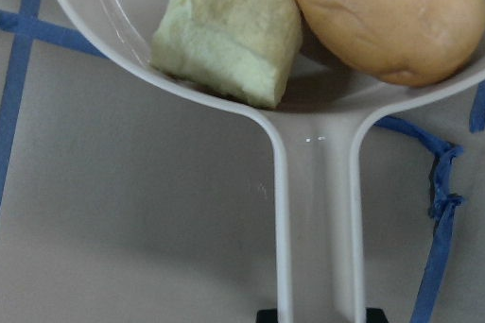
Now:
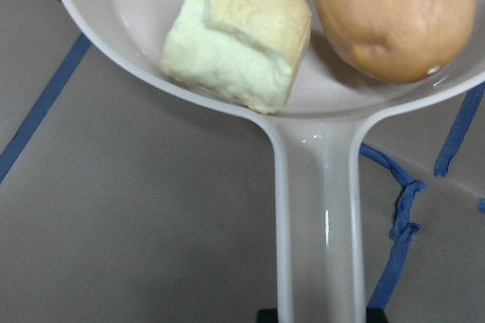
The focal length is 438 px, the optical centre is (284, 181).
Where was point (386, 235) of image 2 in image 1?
[426, 215]
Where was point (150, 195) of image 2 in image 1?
[153, 233]
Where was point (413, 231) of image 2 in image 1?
[456, 205]
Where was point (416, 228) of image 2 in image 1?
[458, 201]
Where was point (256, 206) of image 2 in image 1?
[273, 217]
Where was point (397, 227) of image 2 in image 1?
[437, 203]
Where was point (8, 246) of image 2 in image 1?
[24, 321]
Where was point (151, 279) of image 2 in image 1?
[183, 320]
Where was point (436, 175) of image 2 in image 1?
[473, 130]
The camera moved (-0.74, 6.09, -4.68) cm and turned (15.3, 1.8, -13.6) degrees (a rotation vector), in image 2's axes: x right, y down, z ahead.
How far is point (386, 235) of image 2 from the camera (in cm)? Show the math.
Same point in image 1: (426, 215)
Lens distortion: small
With the camera's turn undone = (426, 215) rotated by (-15.3, -1.8, 13.6) degrees = (393, 370)
Disparity in y = 370 − 235 = 135 px
Pixels from centre = 370 − 181 = 189 px
Depth = (focal length × move down − pixels from centre × move ahead) ÷ disparity = (438 × 6.09 − 189 × (-4.68)) ÷ 135 = (2667.42 − (-884.52)) ÷ 135 = 3551.94 ÷ 135 = 26.3 cm
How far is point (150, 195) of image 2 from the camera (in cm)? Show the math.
Same point in image 1: (153, 233)
Lens distortion: small
With the camera's turn undone = (153, 233) rotated by (-15.3, -1.8, 13.6) degrees = (106, 321)
Disparity in y = 321 − 195 = 126 px
Pixels from centre = 321 − 181 = 140 px
Depth = (focal length × move down − pixels from centre × move ahead) ÷ disparity = (438 × 6.09 − 140 × (-4.68)) ÷ 126 = (2667.42 − (-655.2)) ÷ 126 = 3322.62 ÷ 126 = 26.4 cm
